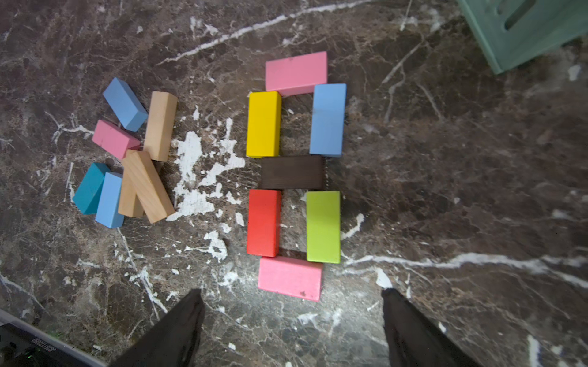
How far does the dark brown veined marble tabletop @ x=445, y=190 lie from the point of view of this shot (mm)? Just the number. 174
How far does pixel x=402, y=341 lie from the point of view of this shot (mm)? Just the number. 80
How far does pixel x=247, y=160 lie from the point of view of this shot (mm)? Just the number. 224
How far does pixel x=474, y=164 lie from the point of view of this shot (mm)? Just the number. 170
How far does pixel x=394, y=52 lie from the point of view of this shot (mm)? Just the number. 188
How far does pixel x=54, y=96 lie from the point of view of this shot (mm)? Just the number. 315
Give the depth of pixel x=107, y=192 relative to the camera. [mm] Just the number. 259
Can you tell how far pixel x=414, y=79 is from the camera (mm)? Just the number. 183
